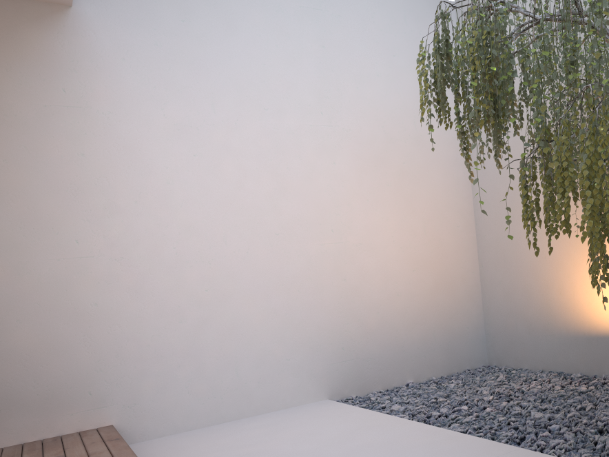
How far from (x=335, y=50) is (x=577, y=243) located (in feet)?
7.74

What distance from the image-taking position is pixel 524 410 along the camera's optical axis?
3.07 meters

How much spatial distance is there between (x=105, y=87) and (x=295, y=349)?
2007mm

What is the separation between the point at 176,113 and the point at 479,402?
2687 mm

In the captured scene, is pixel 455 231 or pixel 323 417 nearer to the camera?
pixel 323 417

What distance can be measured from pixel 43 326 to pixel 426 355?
251cm

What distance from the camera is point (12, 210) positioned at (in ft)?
12.5

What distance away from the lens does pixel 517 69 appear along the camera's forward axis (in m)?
4.36

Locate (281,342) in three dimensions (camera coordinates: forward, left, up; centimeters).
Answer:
(419, 14, -79)

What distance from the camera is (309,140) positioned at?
4471 mm

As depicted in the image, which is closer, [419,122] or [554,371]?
[554,371]

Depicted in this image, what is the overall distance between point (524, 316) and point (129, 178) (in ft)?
9.52

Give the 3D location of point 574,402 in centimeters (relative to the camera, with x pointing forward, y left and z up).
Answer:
(300, -152, -100)

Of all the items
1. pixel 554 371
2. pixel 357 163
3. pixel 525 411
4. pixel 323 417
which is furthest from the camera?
pixel 357 163

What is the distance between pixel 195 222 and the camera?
4119 millimetres

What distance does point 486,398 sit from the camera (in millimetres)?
3477

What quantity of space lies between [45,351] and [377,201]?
2.28 meters

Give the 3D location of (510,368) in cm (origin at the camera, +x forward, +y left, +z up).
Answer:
(441, -163, -113)

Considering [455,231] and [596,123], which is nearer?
[596,123]

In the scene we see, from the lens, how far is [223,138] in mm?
4257

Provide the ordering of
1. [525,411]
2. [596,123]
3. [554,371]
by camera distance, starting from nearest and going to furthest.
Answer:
[596,123] → [525,411] → [554,371]

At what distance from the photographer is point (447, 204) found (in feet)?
15.9

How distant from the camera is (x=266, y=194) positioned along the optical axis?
14.1ft
